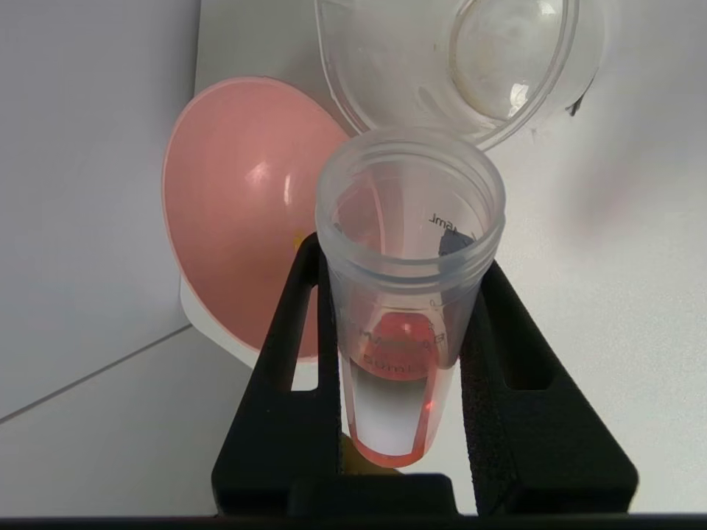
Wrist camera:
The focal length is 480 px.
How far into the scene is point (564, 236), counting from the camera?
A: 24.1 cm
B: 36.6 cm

A: 24.1 cm

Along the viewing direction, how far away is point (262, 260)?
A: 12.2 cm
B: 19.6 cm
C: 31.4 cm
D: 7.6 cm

C: 31.4 cm

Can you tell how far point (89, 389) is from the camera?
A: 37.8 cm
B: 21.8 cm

A: 37.8 cm

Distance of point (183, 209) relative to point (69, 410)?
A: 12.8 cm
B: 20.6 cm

B: 20.6 cm

